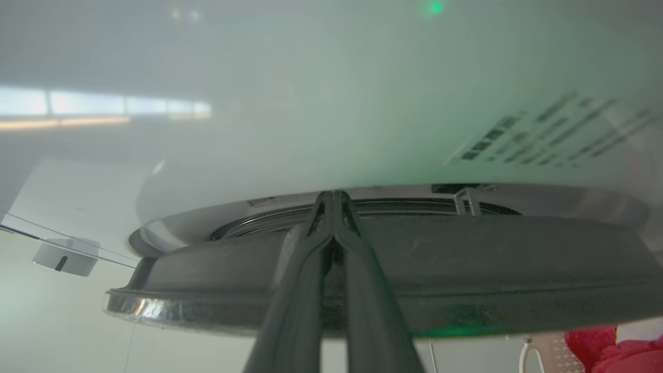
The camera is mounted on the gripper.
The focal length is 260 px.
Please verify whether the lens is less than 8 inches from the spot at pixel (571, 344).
no
